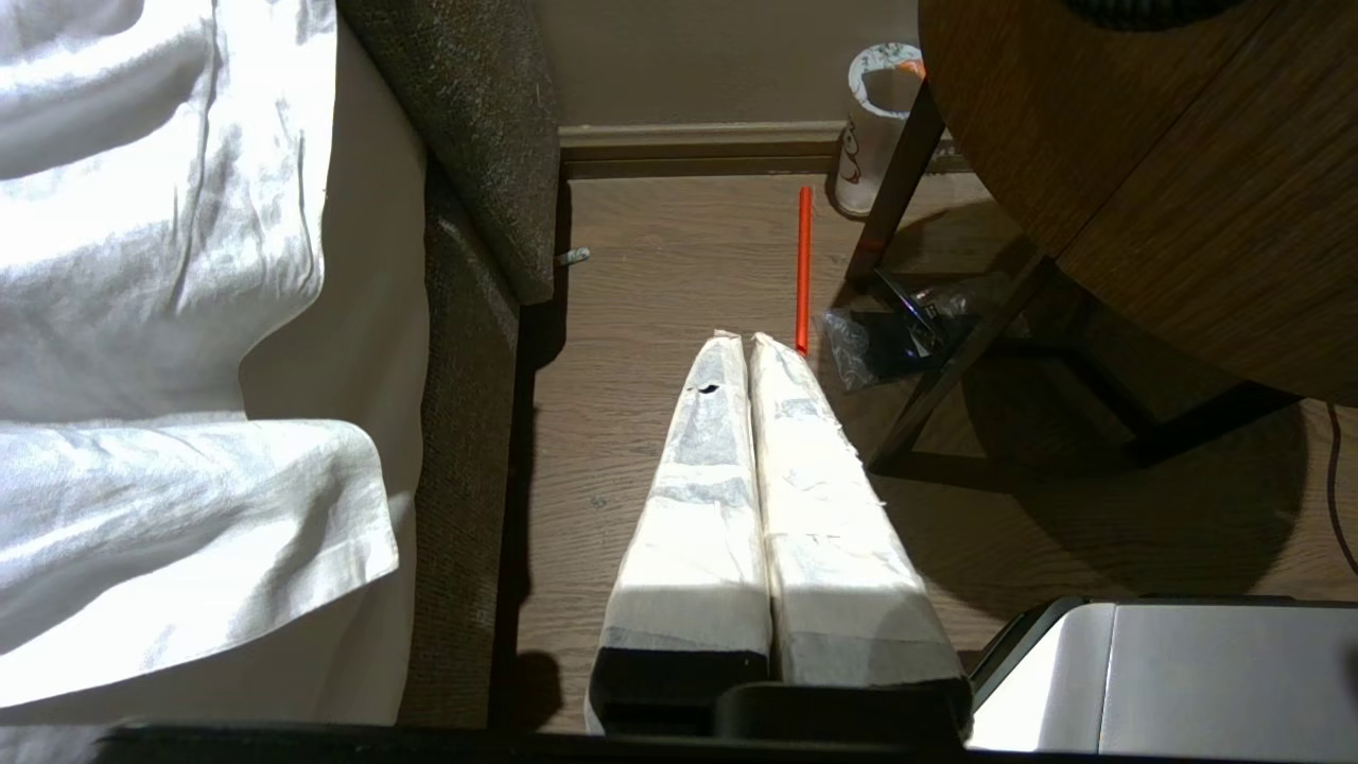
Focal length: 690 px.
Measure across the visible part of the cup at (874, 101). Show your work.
Actual span ≈ 19.8 cm
Edge pixels: (834, 206), (898, 42)
Span in pixels = √((898 - 834)² + (206 - 42)²) = 176 px
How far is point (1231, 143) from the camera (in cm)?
21.7
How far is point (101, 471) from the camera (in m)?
0.161
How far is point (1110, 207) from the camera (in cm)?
26.6
